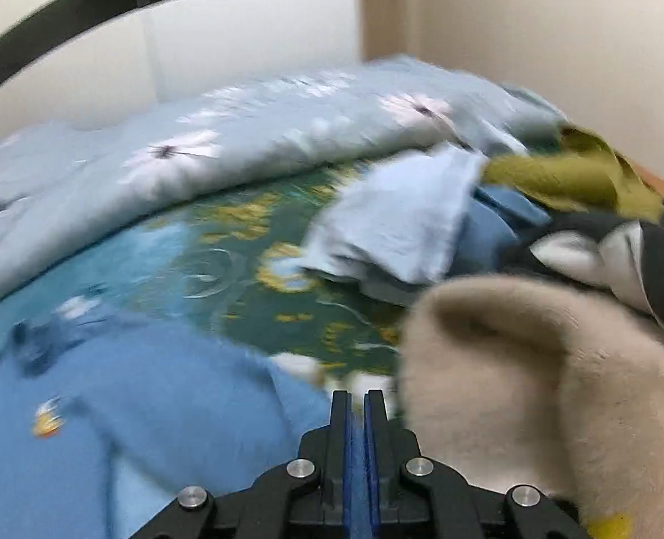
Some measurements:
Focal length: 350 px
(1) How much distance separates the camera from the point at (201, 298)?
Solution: 35.2 cm
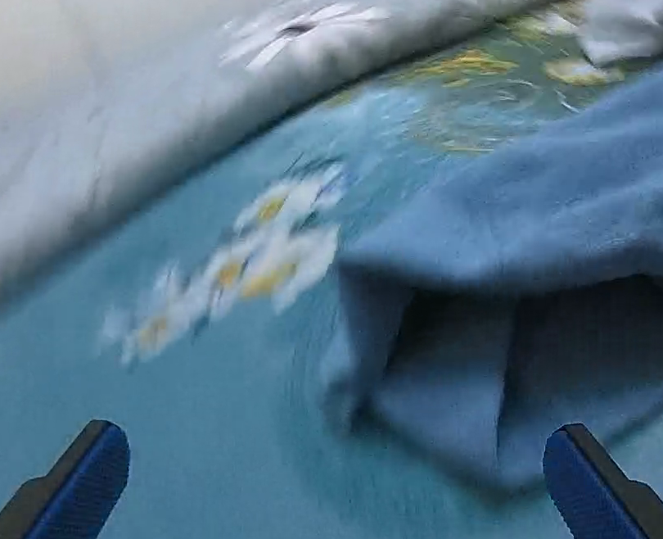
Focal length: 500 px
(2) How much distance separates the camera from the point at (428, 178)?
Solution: 36.2 cm
